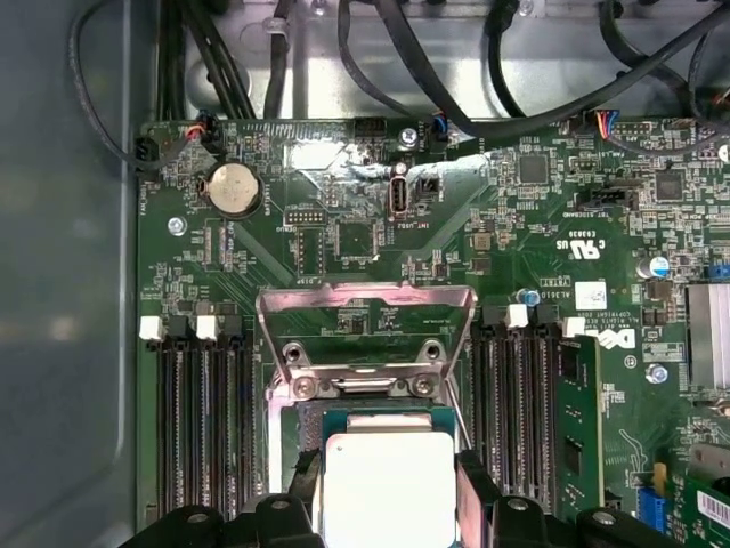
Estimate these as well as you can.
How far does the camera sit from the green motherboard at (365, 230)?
18.5 cm
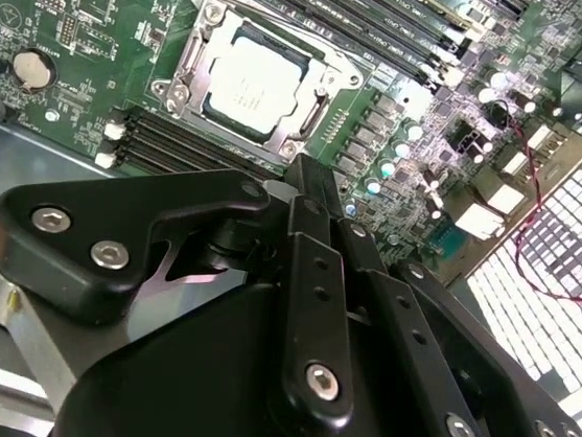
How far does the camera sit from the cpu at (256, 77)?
21.9 cm
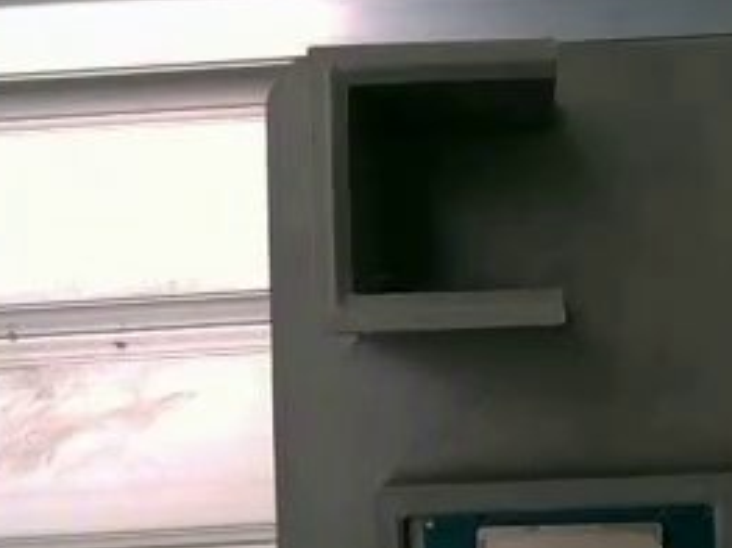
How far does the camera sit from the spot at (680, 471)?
17.2 cm
